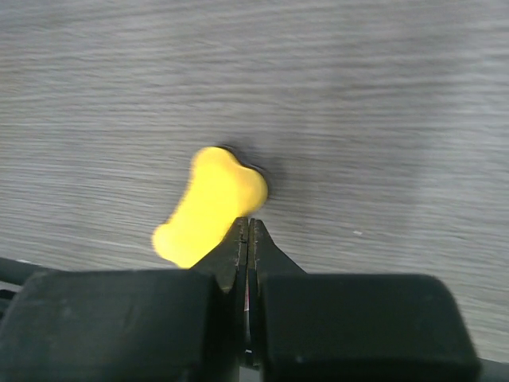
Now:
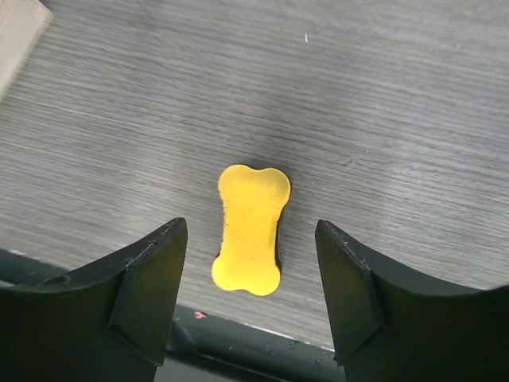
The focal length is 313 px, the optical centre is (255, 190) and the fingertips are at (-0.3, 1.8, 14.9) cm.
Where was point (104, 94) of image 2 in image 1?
[44, 101]
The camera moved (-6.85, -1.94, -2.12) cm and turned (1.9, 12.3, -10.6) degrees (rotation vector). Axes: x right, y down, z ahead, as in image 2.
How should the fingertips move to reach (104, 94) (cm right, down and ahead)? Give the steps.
In image 1: (44, 101)
Lens distortion: small
Without the rotation = (44, 101) rotated by (-1.9, -12.3, 10.6) degrees = (-43, 46)
Shift in x = -43 − 104 = -147 px
Pixels from centre = -43 − 255 = -298 px
Depth = (focal length × move right − pixels from centre × move ahead) ÷ shift = (313 × (-6.85) − (-298) × (-2.12)) ÷ (-147) = (-2144.05 − 631.76) ÷ (-147) = -2775.81 ÷ (-147) = 18.9 cm
Right of the camera ≈ -9.2 cm
Down from the camera ≈ -5.9 cm
From the fingertips = (right, down, depth) − fingertips = (-9.2, -5.9, 18.9) − (-0.3, 1.8, 14.9) = (-8.9, -7.7, 4.0) cm
Between the fingers? no
